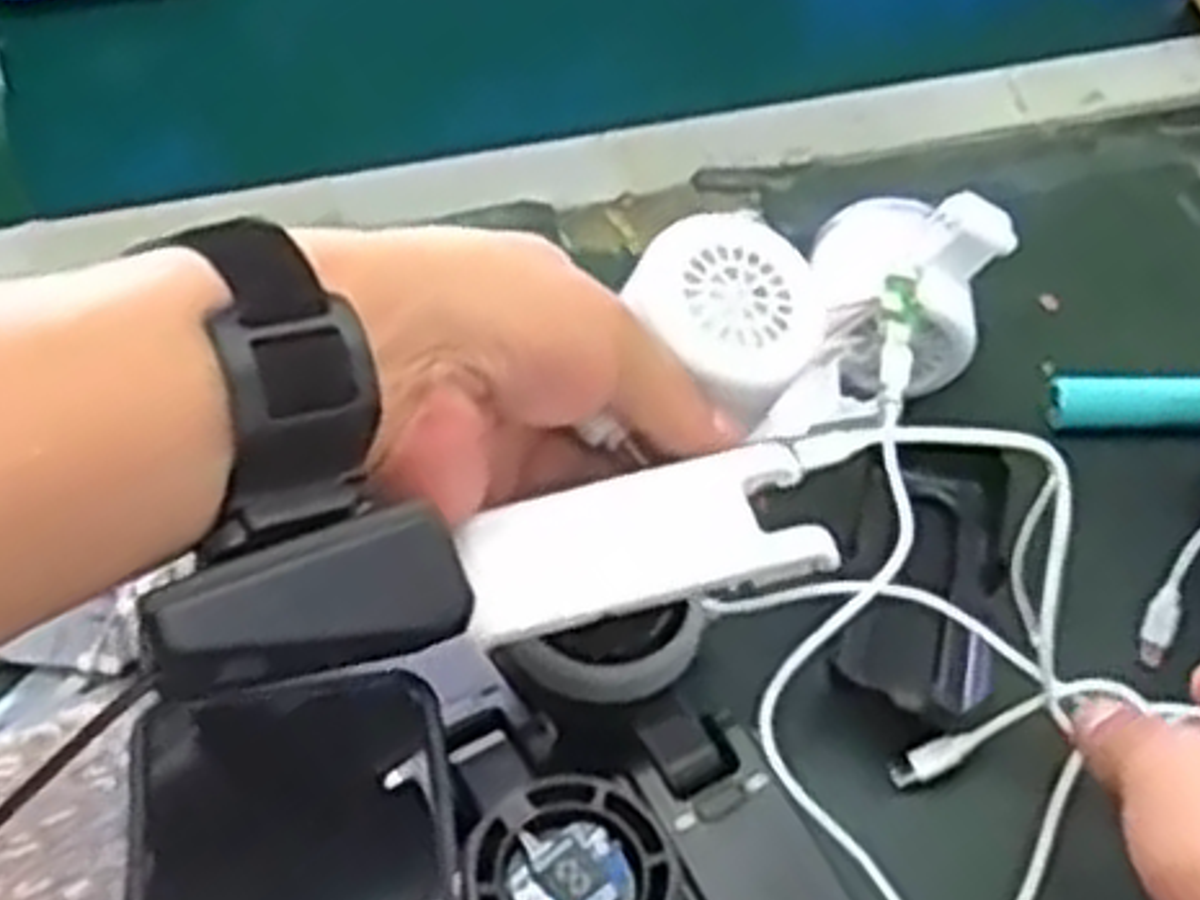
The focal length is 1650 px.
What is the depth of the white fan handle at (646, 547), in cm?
44.7
